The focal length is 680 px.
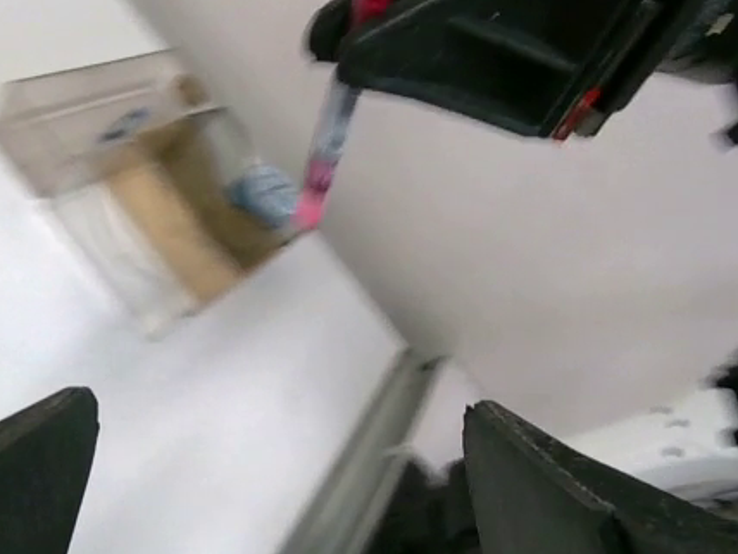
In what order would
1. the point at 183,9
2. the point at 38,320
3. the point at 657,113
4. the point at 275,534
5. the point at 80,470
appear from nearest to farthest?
the point at 80,470 → the point at 38,320 → the point at 275,534 → the point at 657,113 → the point at 183,9

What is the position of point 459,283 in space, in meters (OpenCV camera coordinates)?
(0.110, 0.010, 0.859)

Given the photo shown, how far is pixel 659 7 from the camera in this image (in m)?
0.218

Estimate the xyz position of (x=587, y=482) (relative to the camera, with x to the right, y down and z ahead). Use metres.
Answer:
(0.030, 0.029, 0.095)

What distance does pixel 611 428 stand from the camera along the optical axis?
0.543 meters

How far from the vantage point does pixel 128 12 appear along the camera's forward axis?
78.4cm

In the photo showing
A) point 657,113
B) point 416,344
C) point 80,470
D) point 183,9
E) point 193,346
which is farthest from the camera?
point 416,344

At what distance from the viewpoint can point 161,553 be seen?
481mm

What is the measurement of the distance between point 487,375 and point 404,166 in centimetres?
29.4

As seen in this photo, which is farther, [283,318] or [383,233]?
[383,233]

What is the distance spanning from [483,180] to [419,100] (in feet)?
1.942

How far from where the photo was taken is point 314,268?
804 millimetres

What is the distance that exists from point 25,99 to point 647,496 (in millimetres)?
603

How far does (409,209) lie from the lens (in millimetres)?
840

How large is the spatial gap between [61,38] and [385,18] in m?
0.606

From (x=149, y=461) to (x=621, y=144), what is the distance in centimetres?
55.8

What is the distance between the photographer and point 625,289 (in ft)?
2.599

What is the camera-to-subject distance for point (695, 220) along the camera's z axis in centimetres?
73.8

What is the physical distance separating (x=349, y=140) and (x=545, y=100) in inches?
24.09

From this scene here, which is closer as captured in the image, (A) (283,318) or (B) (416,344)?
(A) (283,318)

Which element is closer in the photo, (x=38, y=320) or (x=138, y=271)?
(x=38, y=320)

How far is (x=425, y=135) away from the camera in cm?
79.6

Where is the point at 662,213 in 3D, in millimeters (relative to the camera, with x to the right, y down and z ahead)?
(306, -65, 746)
